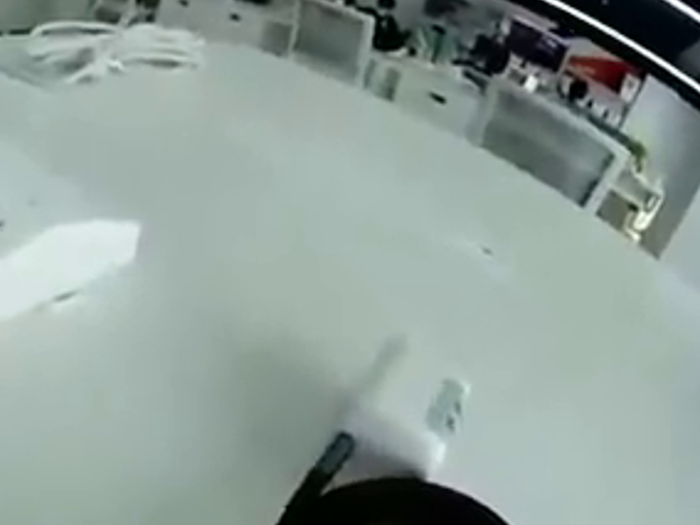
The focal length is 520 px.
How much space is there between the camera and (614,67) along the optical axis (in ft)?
14.867

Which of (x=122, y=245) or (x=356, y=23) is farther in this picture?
(x=356, y=23)

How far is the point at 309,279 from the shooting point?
0.974 ft

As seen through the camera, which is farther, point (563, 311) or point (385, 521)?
point (563, 311)

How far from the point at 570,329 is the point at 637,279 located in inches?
12.64

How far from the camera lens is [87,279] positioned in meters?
0.211

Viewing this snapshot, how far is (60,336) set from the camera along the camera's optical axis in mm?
181

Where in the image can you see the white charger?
[405, 412]

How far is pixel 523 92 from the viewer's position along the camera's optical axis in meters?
1.398

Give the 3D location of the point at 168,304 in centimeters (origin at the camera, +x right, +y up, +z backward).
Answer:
(-8.2, -1.8, -22.9)

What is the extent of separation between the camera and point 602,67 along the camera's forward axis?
4571 millimetres

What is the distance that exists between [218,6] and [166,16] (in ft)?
1.127

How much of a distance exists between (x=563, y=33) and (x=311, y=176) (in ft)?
17.309

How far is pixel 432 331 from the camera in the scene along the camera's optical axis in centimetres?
29.2

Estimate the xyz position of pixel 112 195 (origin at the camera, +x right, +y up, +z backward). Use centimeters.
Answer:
(-13.9, 4.3, -28.8)

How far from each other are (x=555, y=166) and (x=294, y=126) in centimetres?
110.3

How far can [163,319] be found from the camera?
0.716ft

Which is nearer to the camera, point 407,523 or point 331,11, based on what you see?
point 407,523
